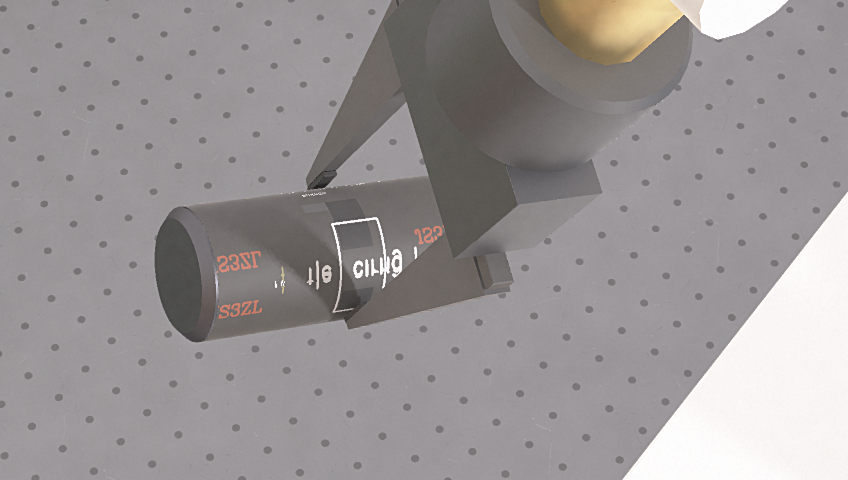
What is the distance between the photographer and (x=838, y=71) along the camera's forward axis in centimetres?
227.9

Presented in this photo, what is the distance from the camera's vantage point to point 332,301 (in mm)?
961

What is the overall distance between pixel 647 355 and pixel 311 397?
0.956ft

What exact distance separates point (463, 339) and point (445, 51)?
1329 mm

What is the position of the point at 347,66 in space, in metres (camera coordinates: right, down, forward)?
(-0.070, -0.160, 2.273)

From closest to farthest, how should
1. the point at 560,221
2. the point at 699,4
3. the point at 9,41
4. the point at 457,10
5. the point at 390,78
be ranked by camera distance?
the point at 699,4 → the point at 457,10 → the point at 560,221 → the point at 390,78 → the point at 9,41

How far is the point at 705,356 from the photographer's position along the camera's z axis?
212.4 centimetres

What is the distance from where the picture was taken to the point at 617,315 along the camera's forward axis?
7.032ft

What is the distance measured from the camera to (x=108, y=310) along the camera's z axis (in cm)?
213.8

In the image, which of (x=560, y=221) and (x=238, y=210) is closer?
(x=560, y=221)

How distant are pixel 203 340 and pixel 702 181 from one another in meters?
1.312

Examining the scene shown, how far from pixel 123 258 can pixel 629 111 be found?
141.8 cm

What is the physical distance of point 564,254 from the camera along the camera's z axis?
2.174 m

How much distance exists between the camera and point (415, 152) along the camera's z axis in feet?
7.304

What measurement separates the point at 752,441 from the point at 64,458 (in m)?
0.882

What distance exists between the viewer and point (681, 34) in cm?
80.4

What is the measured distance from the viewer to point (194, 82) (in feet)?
7.419

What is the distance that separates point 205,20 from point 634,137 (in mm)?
414

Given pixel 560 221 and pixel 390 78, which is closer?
pixel 560 221

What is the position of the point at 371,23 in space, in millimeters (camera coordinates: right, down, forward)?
(-49, -202, 2298)

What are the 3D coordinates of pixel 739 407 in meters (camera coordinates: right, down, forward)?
(0.171, 0.091, 1.337)

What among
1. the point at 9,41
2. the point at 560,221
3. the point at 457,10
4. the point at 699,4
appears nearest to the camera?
the point at 699,4
